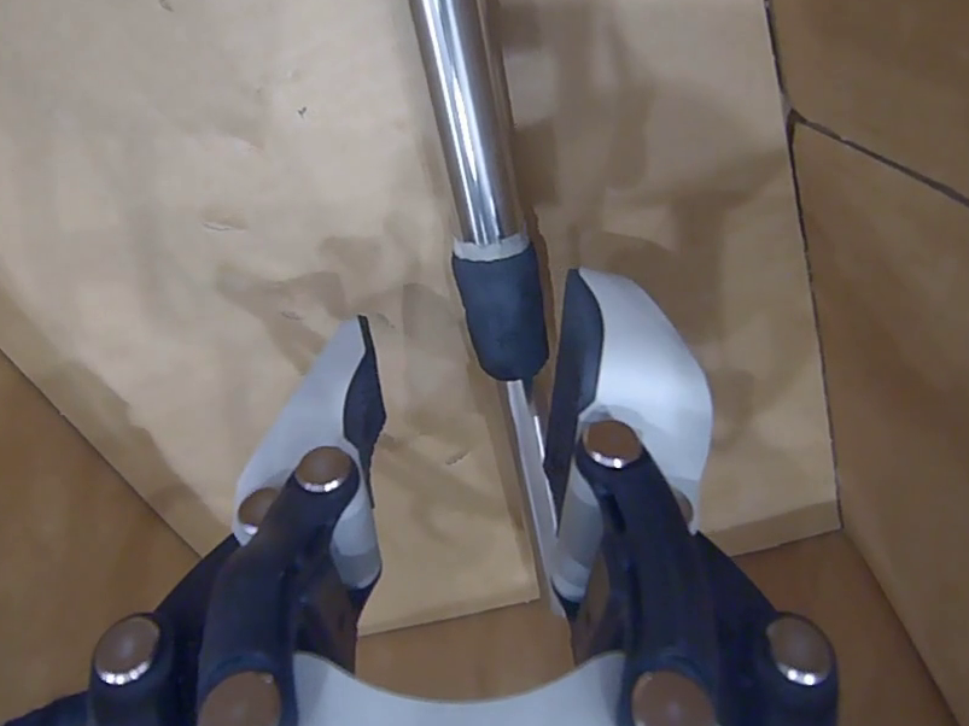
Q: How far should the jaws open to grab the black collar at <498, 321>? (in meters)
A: Measured across, the black collar at <498, 321> comes to 0.019 metres.
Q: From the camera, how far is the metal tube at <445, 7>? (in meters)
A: Relative to the camera, the metal tube at <445, 7> sits at a depth of 0.109 metres.
